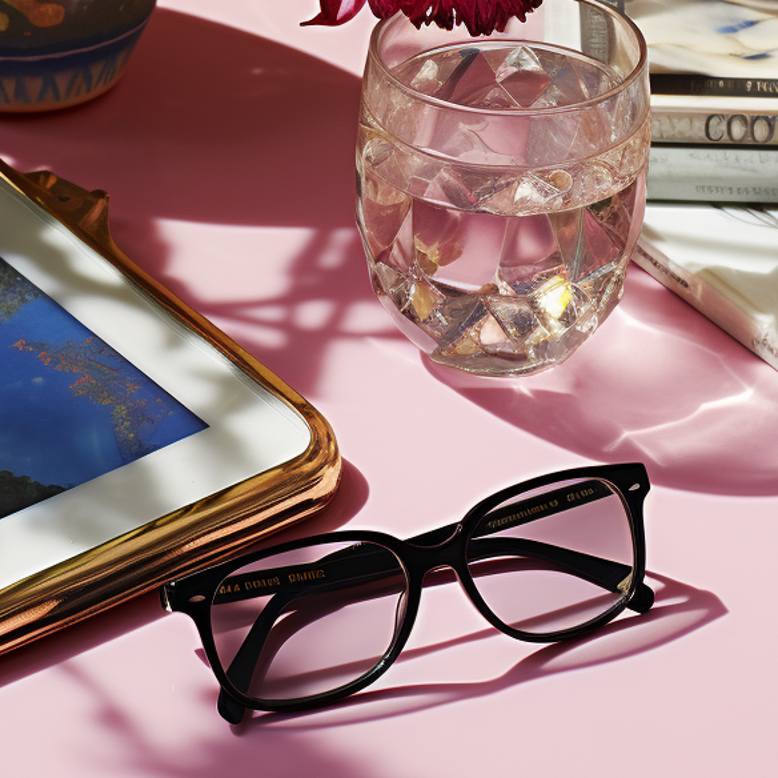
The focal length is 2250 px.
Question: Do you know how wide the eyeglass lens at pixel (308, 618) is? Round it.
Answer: 0.06 meters

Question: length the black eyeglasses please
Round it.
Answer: 0.13 meters

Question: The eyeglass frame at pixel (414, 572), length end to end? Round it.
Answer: 0.13 meters

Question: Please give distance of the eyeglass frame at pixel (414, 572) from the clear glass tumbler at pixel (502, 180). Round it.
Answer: 0.12 meters

